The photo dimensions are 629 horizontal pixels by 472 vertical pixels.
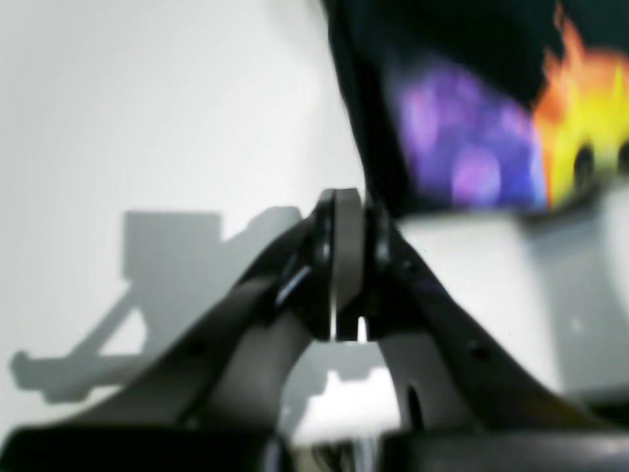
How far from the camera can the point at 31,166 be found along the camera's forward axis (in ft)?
0.68

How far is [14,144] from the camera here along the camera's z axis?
208 mm

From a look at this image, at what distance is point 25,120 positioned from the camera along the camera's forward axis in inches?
8.28

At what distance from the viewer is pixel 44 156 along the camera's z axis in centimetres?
20.9

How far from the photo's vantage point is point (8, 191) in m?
0.20

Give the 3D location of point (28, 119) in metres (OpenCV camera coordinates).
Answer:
(-0.157, -0.064, 0.211)

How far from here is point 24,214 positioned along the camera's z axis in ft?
0.67

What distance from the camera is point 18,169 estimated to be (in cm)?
20.6

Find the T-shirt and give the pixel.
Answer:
(511, 117)

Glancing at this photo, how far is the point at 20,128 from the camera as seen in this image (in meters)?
0.21
